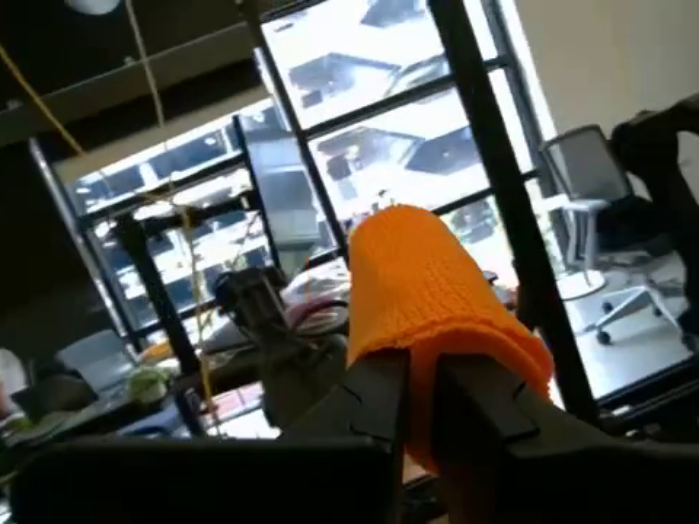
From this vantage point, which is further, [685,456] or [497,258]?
[497,258]

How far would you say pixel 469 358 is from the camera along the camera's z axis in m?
0.084

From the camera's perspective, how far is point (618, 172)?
2288mm

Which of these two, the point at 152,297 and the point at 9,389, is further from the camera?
the point at 9,389

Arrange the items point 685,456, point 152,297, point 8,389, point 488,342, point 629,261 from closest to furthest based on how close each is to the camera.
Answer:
point 685,456
point 488,342
point 152,297
point 629,261
point 8,389

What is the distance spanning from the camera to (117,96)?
9.847 feet

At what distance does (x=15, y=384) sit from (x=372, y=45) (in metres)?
3.065

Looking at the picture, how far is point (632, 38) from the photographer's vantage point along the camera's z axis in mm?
2883

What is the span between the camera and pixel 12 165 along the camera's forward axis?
3.048 meters

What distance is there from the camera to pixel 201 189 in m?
3.203

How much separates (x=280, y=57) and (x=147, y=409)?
2.445 metres

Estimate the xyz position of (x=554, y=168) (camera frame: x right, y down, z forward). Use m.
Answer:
(1.041, -0.476, 2.367)

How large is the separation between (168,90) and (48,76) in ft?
2.285

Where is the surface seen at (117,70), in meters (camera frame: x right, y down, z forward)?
(-1.453, -1.198, 2.969)

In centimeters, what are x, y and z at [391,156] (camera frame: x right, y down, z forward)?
(29.8, -75.2, 336.6)

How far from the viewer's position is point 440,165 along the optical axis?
338.0 cm

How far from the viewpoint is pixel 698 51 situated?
2.899 meters

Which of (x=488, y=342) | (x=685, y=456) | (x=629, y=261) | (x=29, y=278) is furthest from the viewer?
(x=29, y=278)

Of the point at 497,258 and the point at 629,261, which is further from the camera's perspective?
the point at 497,258

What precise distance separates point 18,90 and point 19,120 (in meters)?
0.177

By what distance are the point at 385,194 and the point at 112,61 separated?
1937 millimetres

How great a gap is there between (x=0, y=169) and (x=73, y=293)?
2.967 feet

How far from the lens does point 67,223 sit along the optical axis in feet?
10.212
